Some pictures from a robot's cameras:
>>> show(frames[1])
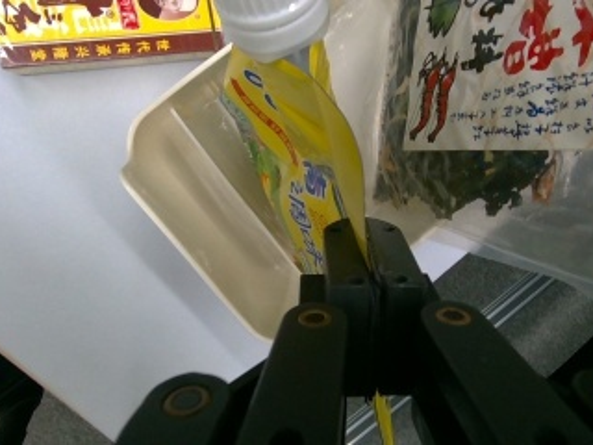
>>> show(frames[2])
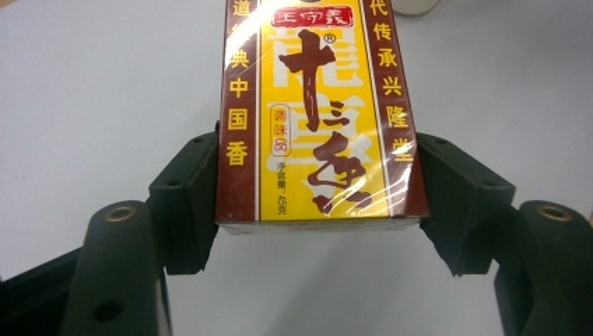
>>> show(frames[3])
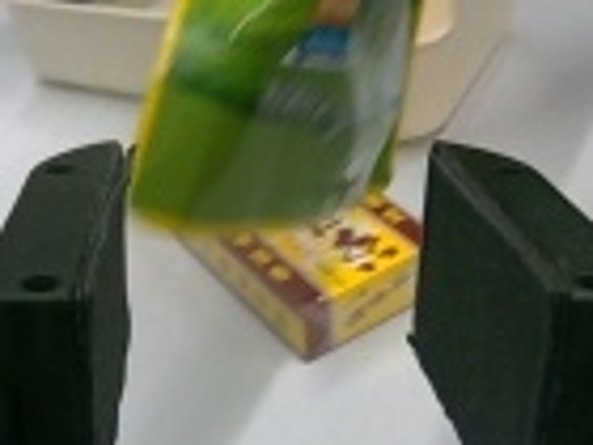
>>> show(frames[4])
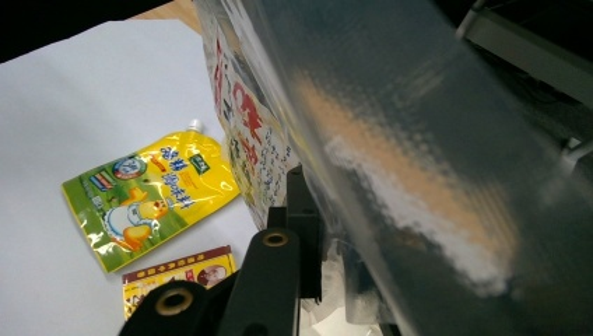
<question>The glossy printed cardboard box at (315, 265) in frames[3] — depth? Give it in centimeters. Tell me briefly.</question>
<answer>Somewhere near 30.5cm.</answer>
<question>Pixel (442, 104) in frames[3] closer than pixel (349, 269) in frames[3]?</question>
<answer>No</answer>
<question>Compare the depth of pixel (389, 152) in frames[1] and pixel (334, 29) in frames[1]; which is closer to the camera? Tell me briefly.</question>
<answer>Going with pixel (389, 152) in frames[1].</answer>
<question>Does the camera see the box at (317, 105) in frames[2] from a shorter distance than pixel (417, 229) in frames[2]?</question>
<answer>Yes</answer>
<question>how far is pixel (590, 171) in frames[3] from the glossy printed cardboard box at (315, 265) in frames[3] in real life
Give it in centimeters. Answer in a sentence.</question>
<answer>They're about 13.7cm apart.</answer>
